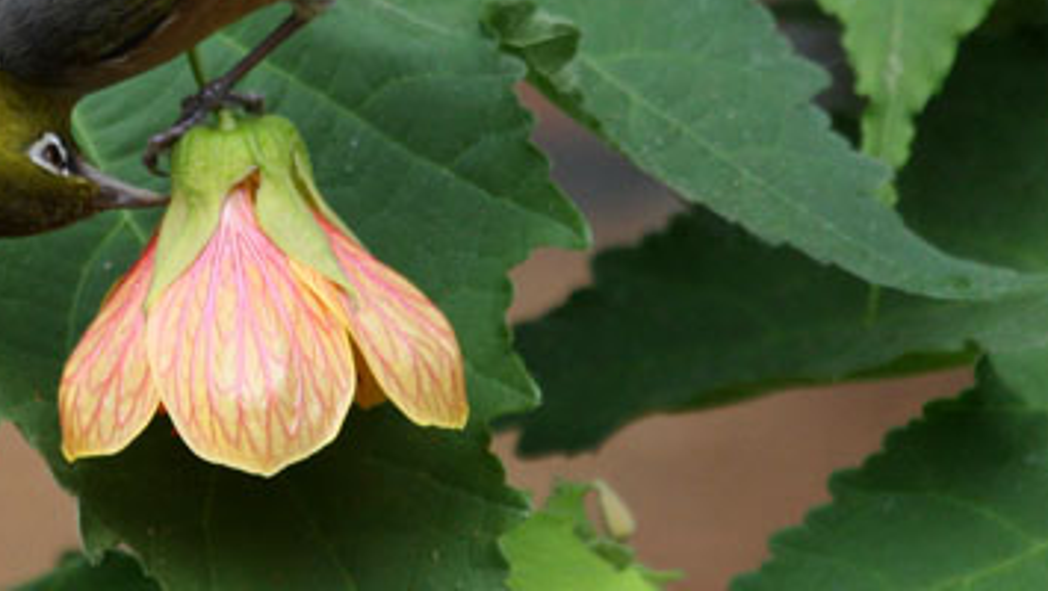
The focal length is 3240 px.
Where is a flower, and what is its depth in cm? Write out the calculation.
Position in the image: (255, 317)
Edges: (81, 338), (438, 308)
Apparent size = √((438 - 81)² + (338 - 308)²) = 358 px
Actual size ≈ 3.9 cm
Depth = focal length × actual size / apparent size = 3240 × 3.9 / 358 = 35.3 cm
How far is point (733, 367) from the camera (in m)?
0.447
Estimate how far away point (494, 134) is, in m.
0.387
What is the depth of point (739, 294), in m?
0.452
